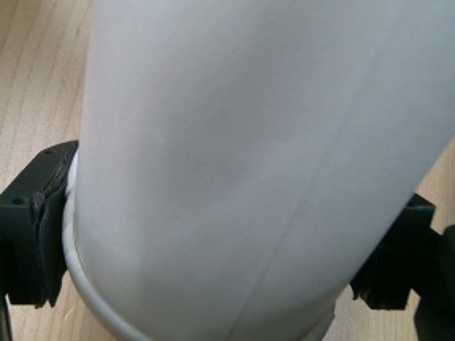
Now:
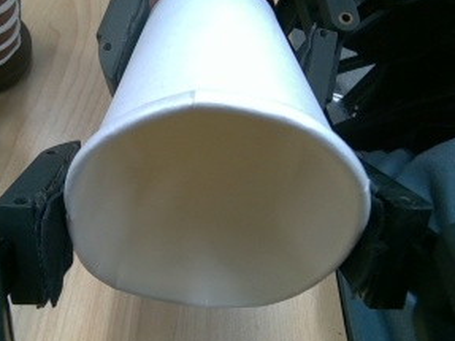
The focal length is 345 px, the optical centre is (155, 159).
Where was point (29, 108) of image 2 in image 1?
out of view
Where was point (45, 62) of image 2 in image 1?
out of view
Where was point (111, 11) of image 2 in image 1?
out of view
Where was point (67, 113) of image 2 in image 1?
out of view
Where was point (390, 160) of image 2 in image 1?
out of view
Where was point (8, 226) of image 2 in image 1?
on the gripper
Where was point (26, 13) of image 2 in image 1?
out of view
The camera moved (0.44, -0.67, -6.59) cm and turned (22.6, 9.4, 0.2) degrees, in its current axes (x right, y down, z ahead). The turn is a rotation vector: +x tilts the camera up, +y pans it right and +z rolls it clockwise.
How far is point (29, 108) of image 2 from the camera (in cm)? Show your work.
Match in image 1: out of view, so can't triangulate
Depth by eye ≈ 25.5 cm
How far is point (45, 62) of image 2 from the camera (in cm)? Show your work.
Match in image 1: out of view, so can't triangulate
Depth by eye ≈ 28.5 cm
